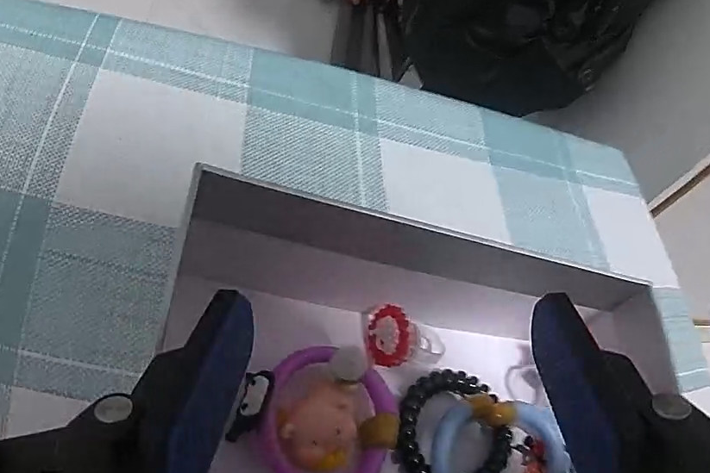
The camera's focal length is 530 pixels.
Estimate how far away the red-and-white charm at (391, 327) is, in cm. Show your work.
Real size ≈ 2.4 cm
Edges: (391, 303), (391, 367)
Apparent size = 367 - 303 = 64 px
Depth = focal length · real size / apparent size = 530 · 2.4 / 64 = 19.9 cm
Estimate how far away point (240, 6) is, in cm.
96.8
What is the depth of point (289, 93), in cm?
26.4
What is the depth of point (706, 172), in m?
0.419
